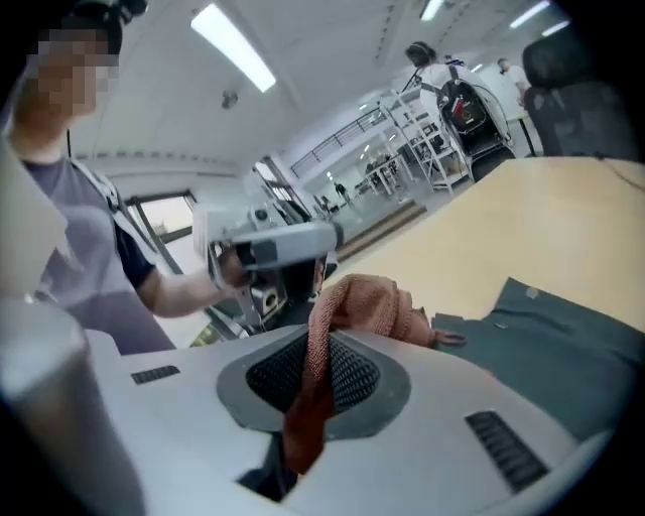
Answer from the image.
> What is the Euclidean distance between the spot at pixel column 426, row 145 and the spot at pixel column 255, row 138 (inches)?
approximately 125.4 inches
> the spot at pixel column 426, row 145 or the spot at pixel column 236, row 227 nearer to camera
the spot at pixel column 236, row 227
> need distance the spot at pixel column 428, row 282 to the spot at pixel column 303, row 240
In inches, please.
approximately 11.1 inches
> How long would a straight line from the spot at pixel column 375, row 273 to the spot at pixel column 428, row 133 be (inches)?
approximately 121.7 inches
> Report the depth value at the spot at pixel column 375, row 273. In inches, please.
approximately 16.5 inches
